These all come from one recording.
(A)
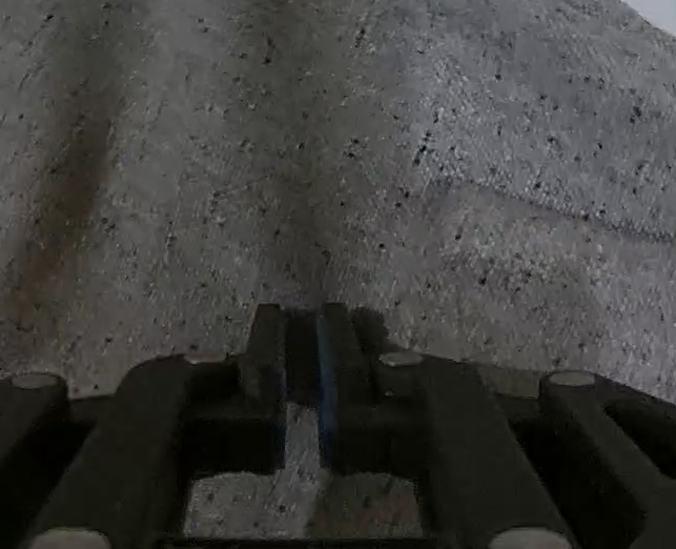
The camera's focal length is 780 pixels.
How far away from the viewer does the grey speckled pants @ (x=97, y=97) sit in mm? 162
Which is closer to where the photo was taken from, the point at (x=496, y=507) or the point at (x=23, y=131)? point at (x=496, y=507)
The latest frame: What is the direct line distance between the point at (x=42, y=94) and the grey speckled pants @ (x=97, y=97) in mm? 14
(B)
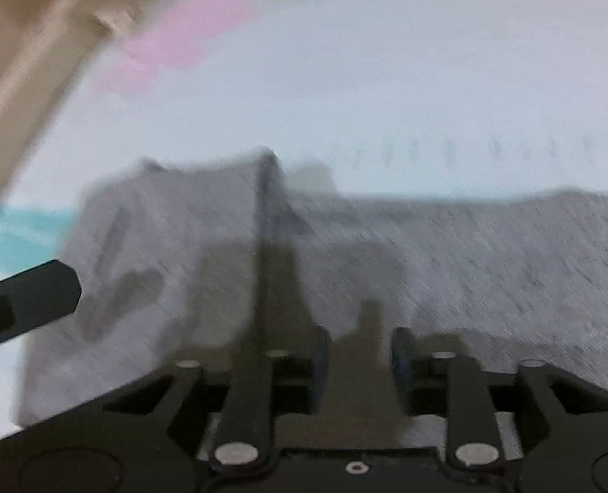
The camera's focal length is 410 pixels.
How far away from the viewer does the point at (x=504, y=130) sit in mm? 232
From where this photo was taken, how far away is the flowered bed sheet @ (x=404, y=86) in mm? 288
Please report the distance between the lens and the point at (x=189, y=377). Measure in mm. 87
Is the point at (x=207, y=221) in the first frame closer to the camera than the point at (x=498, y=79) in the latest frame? yes
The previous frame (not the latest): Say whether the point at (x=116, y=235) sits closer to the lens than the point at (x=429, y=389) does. no
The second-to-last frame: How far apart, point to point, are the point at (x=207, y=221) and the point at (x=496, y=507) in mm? 102
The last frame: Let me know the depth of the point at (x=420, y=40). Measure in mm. 308
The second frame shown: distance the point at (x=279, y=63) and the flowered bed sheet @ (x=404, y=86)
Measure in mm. 141
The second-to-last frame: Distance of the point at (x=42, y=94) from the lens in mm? 164
